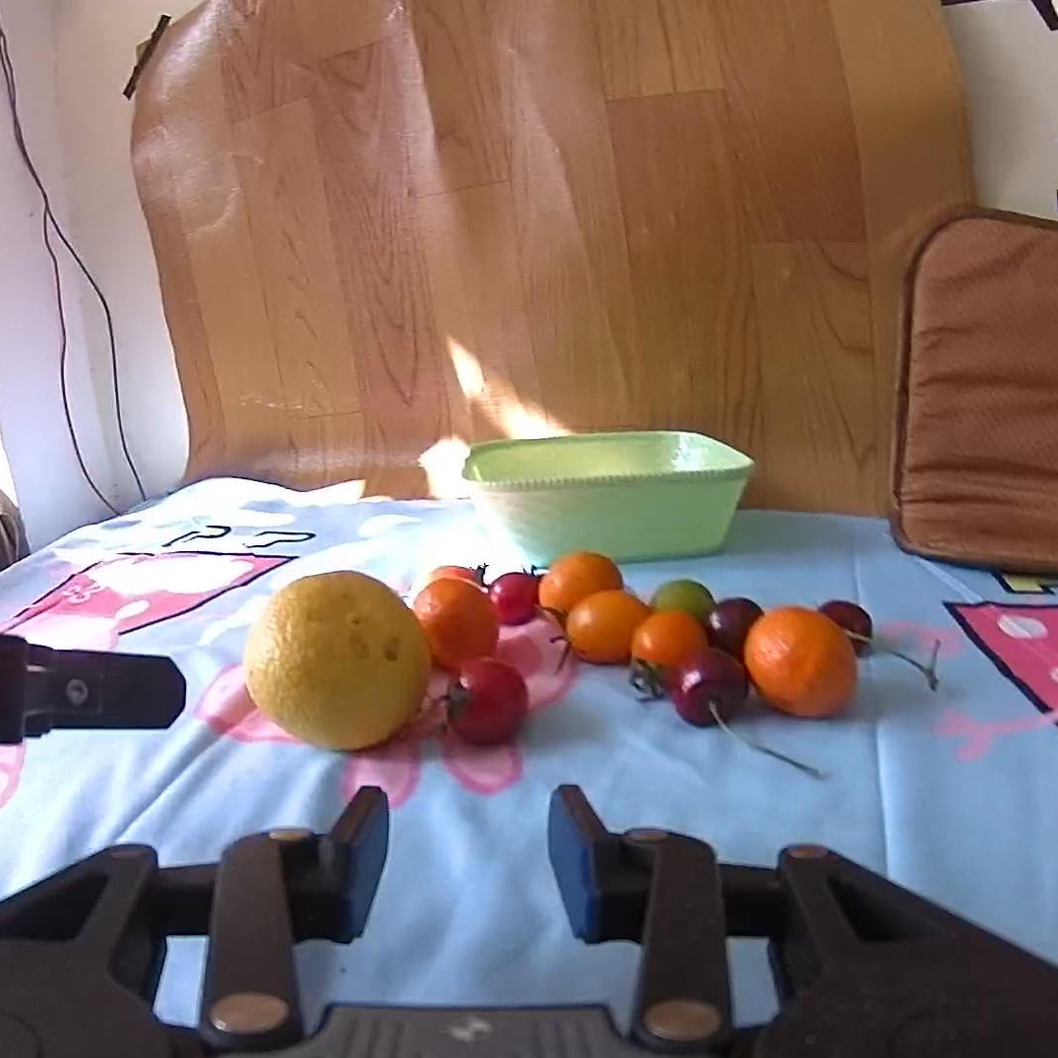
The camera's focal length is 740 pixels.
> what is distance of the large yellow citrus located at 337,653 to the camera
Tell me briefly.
Maybe 0.238 m.
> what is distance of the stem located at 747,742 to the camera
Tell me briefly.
Maybe 0.235 m.
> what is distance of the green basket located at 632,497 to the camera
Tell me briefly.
Maybe 0.385 m.
